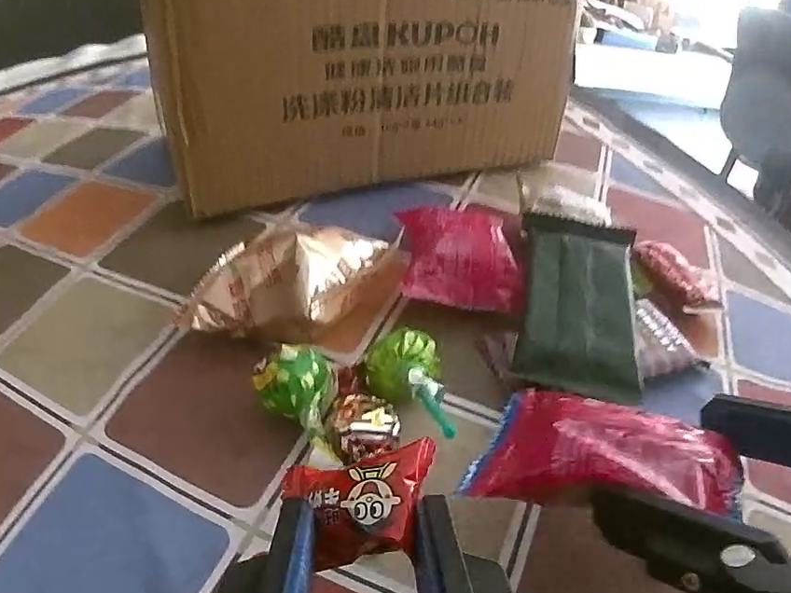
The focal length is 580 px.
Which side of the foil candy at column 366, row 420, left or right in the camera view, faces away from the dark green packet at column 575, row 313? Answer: left
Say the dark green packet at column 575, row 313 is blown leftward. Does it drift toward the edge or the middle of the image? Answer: the middle
